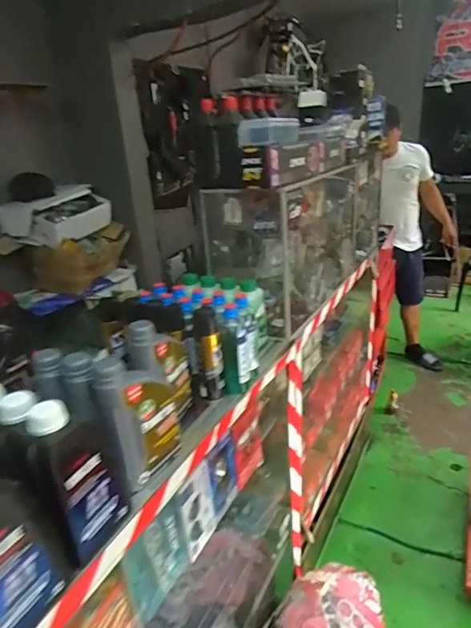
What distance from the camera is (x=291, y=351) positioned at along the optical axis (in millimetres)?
1204

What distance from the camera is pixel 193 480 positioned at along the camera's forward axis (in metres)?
0.838

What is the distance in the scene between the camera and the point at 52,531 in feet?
1.784

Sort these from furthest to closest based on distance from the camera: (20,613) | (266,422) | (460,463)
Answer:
(460,463)
(266,422)
(20,613)

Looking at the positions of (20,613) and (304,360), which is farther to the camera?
(304,360)

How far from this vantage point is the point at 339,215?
1.427m

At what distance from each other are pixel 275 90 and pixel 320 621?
1397 millimetres

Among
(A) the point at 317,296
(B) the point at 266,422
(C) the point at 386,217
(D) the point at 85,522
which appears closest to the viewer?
(D) the point at 85,522

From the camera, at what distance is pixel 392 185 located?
2.645m

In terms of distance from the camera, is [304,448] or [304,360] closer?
[304,360]

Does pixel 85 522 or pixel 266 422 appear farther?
pixel 266 422

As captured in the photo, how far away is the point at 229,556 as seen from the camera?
1.413 m

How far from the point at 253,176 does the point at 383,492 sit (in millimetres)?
1582

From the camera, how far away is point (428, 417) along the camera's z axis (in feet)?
8.227

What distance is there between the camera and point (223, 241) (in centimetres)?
118.3

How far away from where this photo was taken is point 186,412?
0.932 m

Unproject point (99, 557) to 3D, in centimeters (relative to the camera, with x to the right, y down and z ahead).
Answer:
(-18.6, 33.4, 61.9)

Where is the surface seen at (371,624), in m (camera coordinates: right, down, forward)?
(0.353, 0.808, 1.177)

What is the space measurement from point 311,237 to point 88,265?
1.334 meters

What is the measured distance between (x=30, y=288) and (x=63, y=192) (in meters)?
0.472

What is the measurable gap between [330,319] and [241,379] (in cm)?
95.4

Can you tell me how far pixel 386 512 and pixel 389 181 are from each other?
1.793 m

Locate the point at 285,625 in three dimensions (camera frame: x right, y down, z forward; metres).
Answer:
(0.133, 0.826, 1.198)
